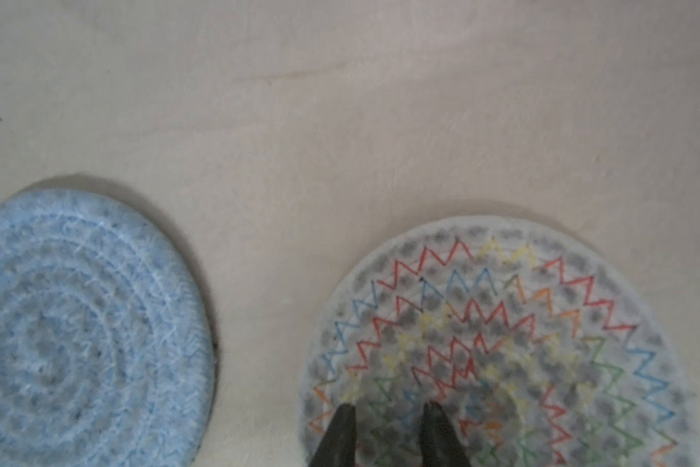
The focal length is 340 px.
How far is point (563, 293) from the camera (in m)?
0.10
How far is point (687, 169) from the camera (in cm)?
9.7
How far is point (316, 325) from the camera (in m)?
0.11
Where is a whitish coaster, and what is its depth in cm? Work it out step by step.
Location: (540, 354)
Opposite edges: (302, 379), (685, 379)
Size in pixels = 685 - 302 = 383 px
Physical size ≈ 10.6 cm
Distance from the camera = focal length × physical size / size in pixels = 340 × 10.6 / 383 = 9.4 cm
